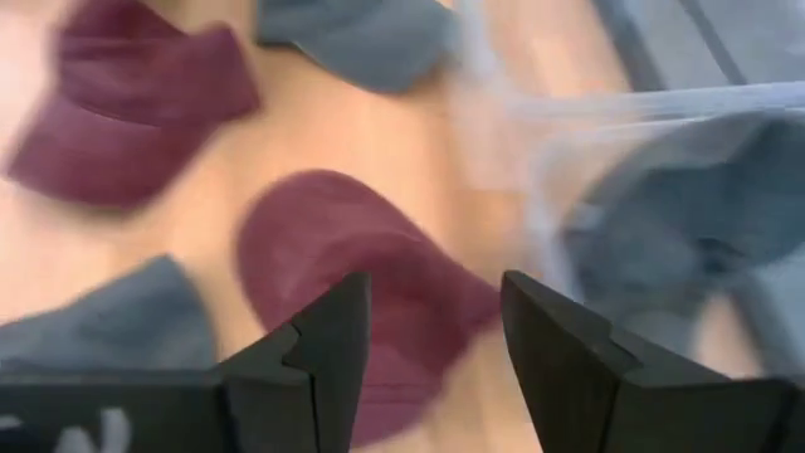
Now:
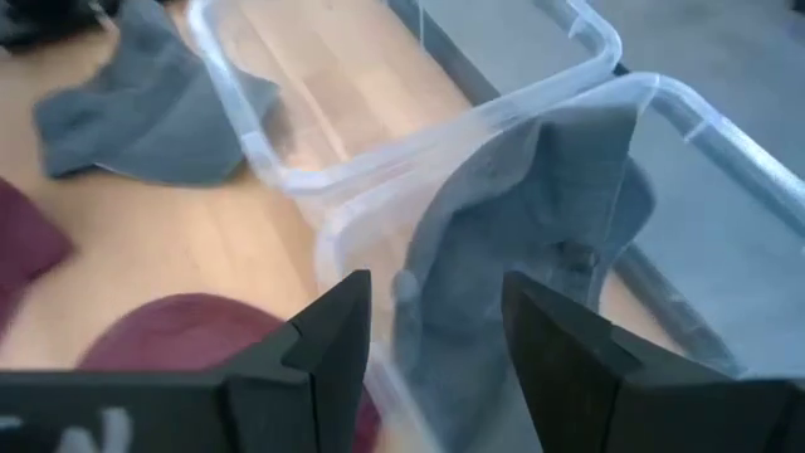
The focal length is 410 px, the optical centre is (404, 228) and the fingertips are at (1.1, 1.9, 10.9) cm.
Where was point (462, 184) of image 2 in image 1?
[664, 149]
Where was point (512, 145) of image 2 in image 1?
[723, 130]
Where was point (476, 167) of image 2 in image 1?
[679, 139]
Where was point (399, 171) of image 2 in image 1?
[601, 123]
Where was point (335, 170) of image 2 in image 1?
[547, 103]
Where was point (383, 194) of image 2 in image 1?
[583, 137]
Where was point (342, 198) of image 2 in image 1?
[542, 130]
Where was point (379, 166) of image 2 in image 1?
[585, 113]
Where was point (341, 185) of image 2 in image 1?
[547, 119]
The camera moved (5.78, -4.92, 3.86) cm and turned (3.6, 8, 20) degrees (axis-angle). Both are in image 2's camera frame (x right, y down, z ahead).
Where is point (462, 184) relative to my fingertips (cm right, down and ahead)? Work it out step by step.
Match in image 1: (664, 149)
Lens distortion: small
With the camera's turn undone = (664, 149) rotated by (-3.6, -8, -20) degrees = (554, 112)
Shift in x = 554 − 462 = 92 px
Pixels from centre = 554 − 404 = 150 px
Depth = (focal length × move right − pixels from centre × move ahead) / shift = (410 × 5.78 − 150 × 3.86) / 92 = (2369.8 − 579) / 92 = 1790.8 / 92 = 19.5 cm
Right of the camera = (x − centre x) × depth / focal length = (462 − 404) × 19.5 / 410 = 2.8 cm
Down from the camera = (y − centre y) × depth / focal length = (184 − 228) × 19.5 / 410 = -2.1 cm
Offset = (right, down, depth) − fingertips = (2.8, -2.1, 19.5) − (1.1, 1.9, 10.9) = (1.7, -4.0, 8.6) cm
Between the fingers? no
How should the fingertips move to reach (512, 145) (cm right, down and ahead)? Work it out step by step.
Match in image 1: (723, 130)
Lens distortion: small
With the camera's turn undone = (723, 130) rotated by (-3.6, -8, -20) degrees = (594, 80)
Shift in x = 594 − 512 = 82 px
Pixels from centre = 594 − 404 = 190 px
Depth = (focal length × move right − pixels from centre × move ahead) / shift = (410 × 5.78 − 190 × 3.86) / 82 = (2369.8 − 733.4) / 82 = 1636.4 / 82 = 20.0 cm
Right of the camera = (x − centre x) × depth / focal length = (512 − 404) × 20.0 / 410 = 5.3 cm
Down from the camera = (y − centre y) × depth / focal length = (145 − 228) × 20.0 / 410 = -4.0 cm
Offset = (right, down, depth) − fingertips = (5.3, -4.0, 20.0) − (1.1, 1.9, 10.9) = (4.2, -5.9, 9.1) cm
Between the fingers? no
